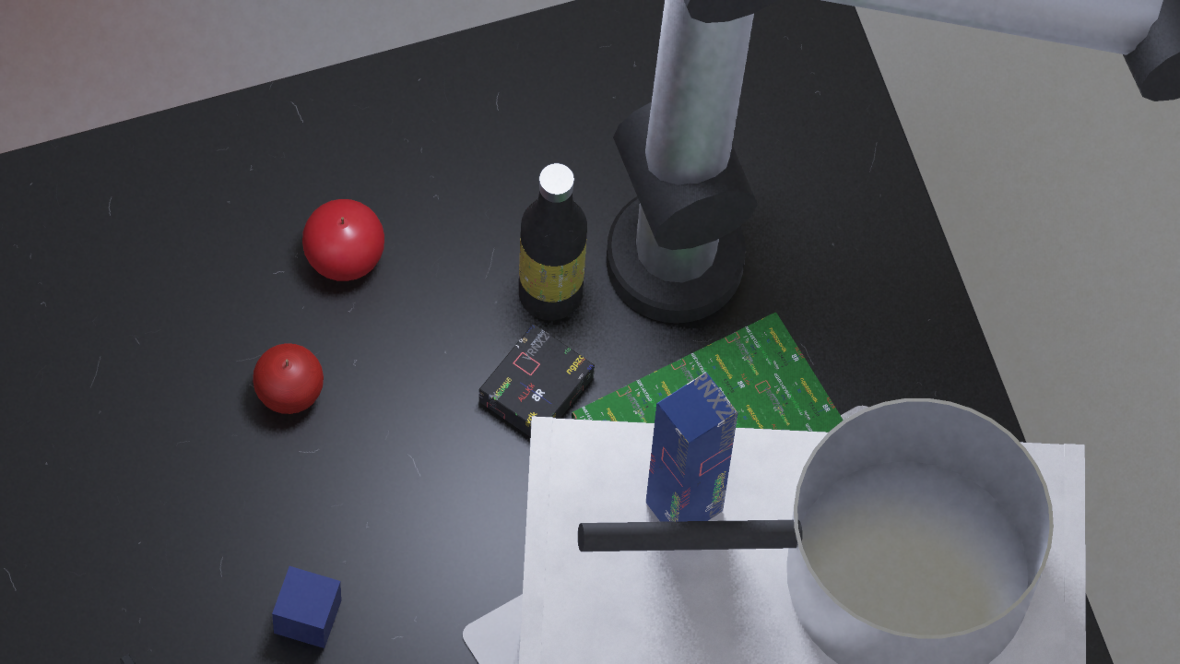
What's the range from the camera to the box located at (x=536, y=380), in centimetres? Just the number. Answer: 407
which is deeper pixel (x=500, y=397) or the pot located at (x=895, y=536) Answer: pixel (x=500, y=397)
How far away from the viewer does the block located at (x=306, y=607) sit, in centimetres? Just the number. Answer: 395
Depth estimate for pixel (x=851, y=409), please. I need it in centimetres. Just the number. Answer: 410
